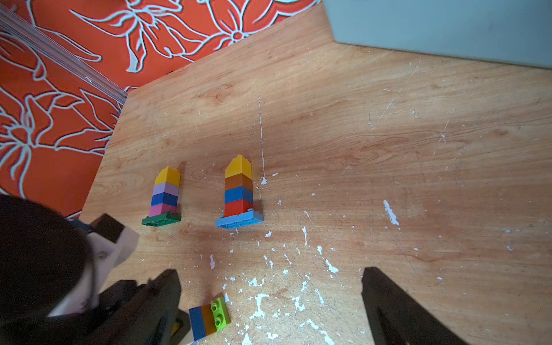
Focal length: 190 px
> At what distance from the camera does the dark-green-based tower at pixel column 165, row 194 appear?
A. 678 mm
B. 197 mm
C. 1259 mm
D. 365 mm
D
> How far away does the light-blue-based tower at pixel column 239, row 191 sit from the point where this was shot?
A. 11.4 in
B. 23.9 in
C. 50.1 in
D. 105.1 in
A
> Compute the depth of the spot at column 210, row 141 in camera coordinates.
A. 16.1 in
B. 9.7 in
A
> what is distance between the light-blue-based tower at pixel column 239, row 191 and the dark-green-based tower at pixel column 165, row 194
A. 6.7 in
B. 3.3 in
A
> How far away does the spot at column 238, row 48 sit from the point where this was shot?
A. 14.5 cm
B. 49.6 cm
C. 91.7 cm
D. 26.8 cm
B
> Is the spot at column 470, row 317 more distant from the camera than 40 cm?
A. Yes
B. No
B
